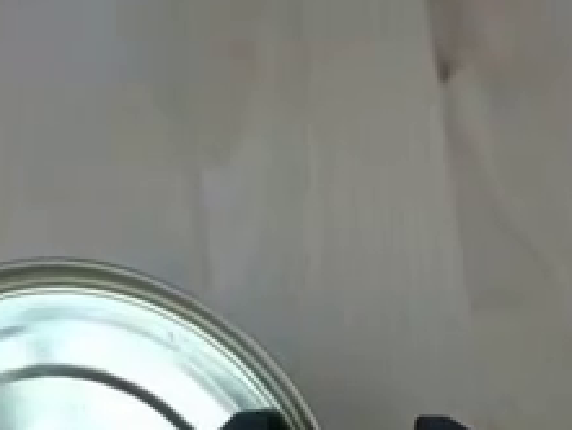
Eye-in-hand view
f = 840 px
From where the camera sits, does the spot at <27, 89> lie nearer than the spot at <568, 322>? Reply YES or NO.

NO

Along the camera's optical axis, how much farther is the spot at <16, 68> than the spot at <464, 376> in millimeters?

26 millimetres

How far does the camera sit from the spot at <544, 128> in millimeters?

152 millimetres

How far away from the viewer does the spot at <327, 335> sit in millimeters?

146 millimetres

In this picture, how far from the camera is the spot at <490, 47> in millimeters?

157 millimetres

